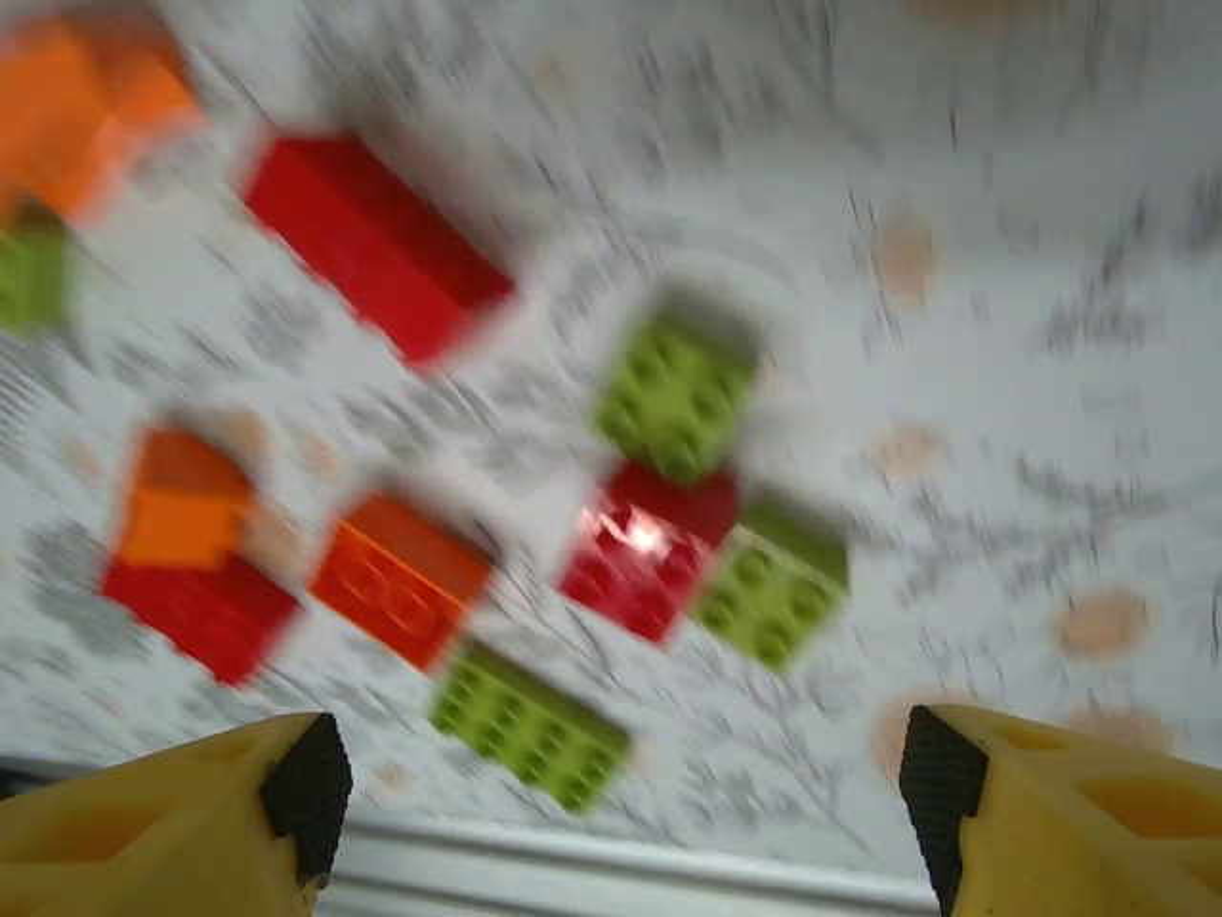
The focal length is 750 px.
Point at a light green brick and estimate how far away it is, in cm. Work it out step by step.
Location: (778, 581)
Edges: (741, 649), (806, 530)
Span in pixels = √((806 - 741)² + (649 - 530)²) = 136 px
Physical span ≈ 3.5 cm
Depth = focal length · physical span / span in pixels = 750 · 3.5 / 136 = 19.3 cm
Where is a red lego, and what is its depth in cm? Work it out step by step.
Location: (363, 230)
Edges: (271, 144), (467, 329)
Span in pixels = √((467 - 271)² + (329 - 144)²) = 270 px
Physical span ≈ 6.0 cm
Depth = focal length · physical span / span in pixels = 750 · 6.0 / 270 = 16.7 cm
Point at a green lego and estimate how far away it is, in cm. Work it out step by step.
Location: (562, 749)
Edges: (447, 678), (610, 778)
Span in pixels = √((610 - 447)² + (778 - 678)²) = 191 px
Physical span ≈ 6.0 cm
Depth = focal length · physical span / span in pixels = 750 · 6.0 / 191 = 23.6 cm
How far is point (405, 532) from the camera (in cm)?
21.9
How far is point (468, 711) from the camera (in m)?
0.241
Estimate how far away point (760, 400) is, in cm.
19.0
